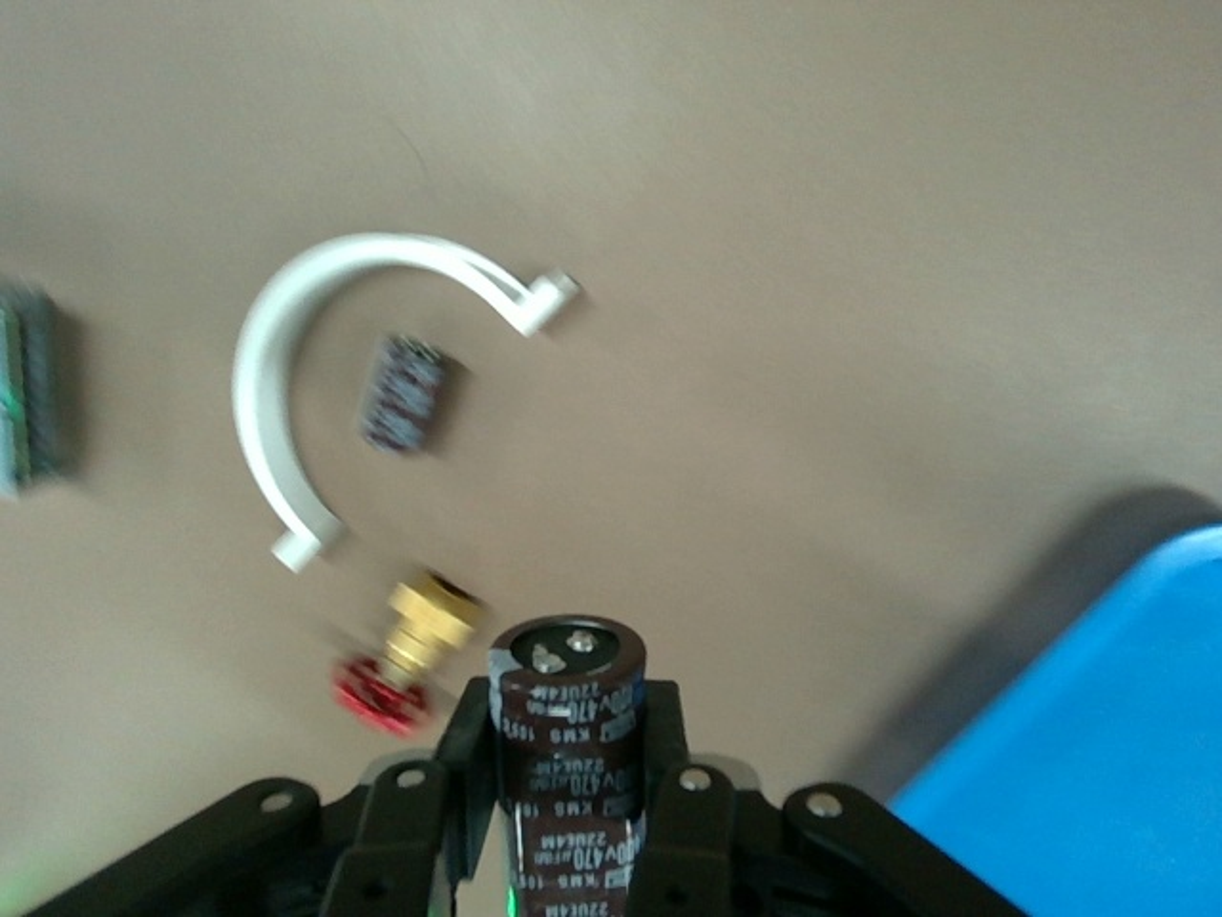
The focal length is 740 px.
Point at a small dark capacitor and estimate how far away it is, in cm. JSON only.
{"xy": [405, 392], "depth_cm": 32.8}
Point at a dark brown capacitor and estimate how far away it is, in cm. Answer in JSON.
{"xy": [569, 726], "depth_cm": 13.3}
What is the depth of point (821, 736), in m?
0.367
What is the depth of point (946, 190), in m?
0.290
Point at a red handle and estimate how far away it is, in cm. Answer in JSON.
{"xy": [384, 698], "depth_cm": 36.8}
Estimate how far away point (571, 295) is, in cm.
32.7
